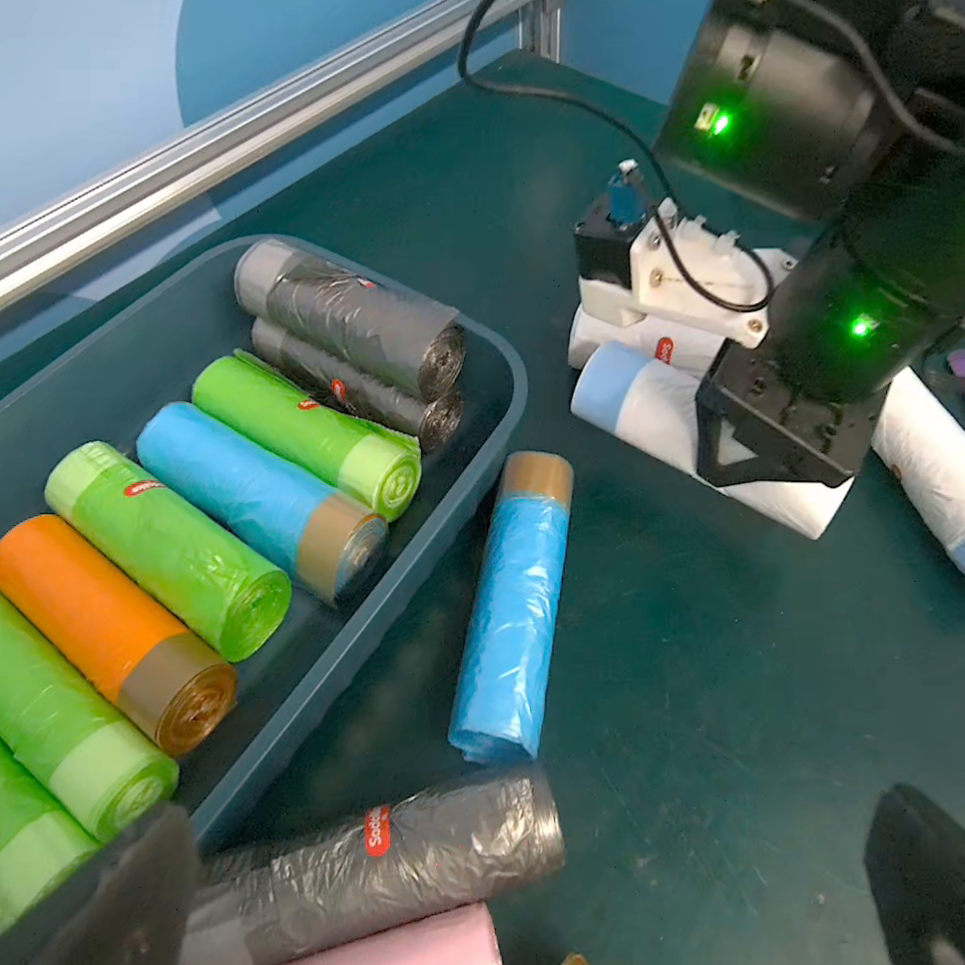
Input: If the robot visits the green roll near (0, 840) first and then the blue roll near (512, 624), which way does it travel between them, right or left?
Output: Right.
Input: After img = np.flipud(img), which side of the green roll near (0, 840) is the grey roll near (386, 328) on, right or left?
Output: Right.
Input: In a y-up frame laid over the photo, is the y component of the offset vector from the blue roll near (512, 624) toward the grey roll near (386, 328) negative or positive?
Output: Positive.
